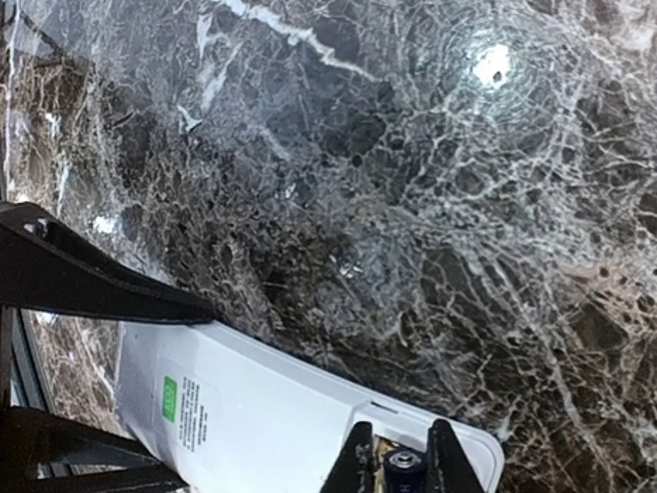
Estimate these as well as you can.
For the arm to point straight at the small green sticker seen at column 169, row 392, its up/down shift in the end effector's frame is 1 in down.
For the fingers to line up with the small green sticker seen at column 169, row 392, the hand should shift 3 in to the left.
